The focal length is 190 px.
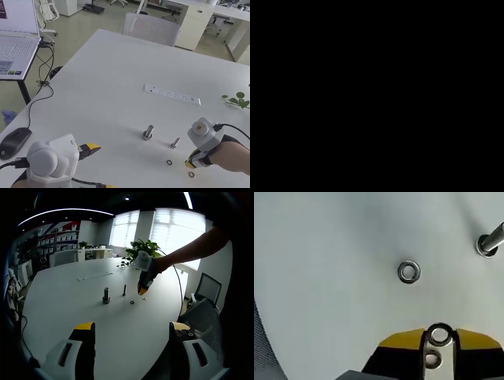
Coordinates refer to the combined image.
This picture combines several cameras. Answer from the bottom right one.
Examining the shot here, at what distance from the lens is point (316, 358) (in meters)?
0.198

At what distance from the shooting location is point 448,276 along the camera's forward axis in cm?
15.0

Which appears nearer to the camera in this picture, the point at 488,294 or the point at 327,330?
the point at 488,294

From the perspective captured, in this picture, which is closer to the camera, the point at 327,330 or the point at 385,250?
the point at 385,250

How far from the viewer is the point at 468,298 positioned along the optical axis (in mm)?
145

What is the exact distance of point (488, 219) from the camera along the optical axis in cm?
13.6

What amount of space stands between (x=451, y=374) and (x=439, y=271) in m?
0.098

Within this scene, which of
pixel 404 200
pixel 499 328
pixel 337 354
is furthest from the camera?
pixel 337 354

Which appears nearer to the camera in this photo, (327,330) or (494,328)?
(494,328)

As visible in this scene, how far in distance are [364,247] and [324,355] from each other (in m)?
0.126

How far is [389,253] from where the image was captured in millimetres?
166

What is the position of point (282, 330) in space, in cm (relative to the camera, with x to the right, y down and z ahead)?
(-12.8, 6.1, 21.5)

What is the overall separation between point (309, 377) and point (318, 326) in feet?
0.246

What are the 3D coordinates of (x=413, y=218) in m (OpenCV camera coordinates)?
(0.031, -0.060, 0.158)

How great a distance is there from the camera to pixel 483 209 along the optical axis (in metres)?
0.137

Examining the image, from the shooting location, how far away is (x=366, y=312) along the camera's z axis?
6.87 inches

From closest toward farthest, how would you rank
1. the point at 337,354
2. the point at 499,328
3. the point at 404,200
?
the point at 499,328 < the point at 404,200 < the point at 337,354

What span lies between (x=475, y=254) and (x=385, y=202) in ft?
0.320

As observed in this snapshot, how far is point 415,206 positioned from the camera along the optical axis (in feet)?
0.515

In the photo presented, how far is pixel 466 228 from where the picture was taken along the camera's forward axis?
5.63 inches

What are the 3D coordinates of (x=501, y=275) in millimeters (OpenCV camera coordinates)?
(103, -6, 135)

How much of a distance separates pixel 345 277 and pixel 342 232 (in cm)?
4.5

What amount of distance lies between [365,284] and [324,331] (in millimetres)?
71
